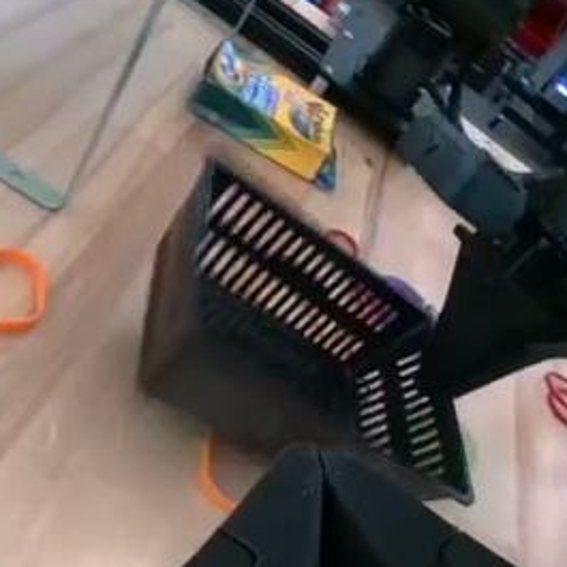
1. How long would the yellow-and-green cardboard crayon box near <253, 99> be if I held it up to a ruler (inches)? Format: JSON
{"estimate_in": 4.0}
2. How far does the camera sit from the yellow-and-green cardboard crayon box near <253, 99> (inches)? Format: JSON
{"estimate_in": 18.2}
